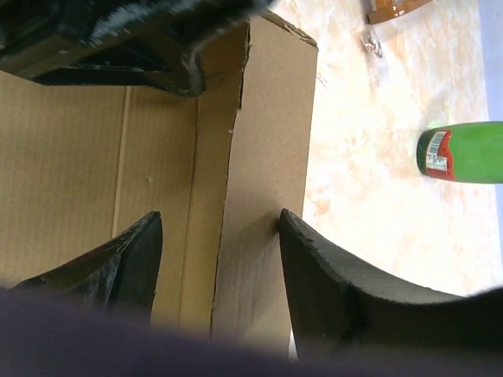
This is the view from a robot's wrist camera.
### To be at the cardboard at (61, 165), must the bottle go farther from the camera or closer to it?
Closer.

### Keeping the bottle where it is, which way must the cardboard at (61, 165) be moved to reach it, right or left?
Right.

